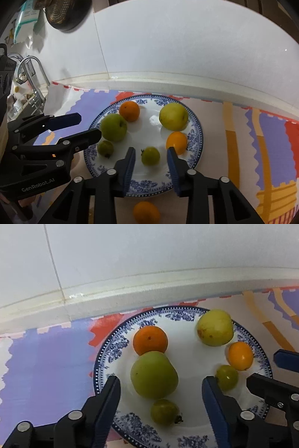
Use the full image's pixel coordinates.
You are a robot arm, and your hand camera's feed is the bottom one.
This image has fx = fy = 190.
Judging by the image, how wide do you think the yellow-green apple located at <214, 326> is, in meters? 0.047
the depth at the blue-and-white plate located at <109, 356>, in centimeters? 21.8
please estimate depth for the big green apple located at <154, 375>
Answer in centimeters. 16.8
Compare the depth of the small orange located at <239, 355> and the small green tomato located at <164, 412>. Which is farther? small orange
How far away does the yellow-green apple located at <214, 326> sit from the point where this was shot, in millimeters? 218
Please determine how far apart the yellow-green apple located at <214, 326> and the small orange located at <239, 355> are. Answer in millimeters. 46
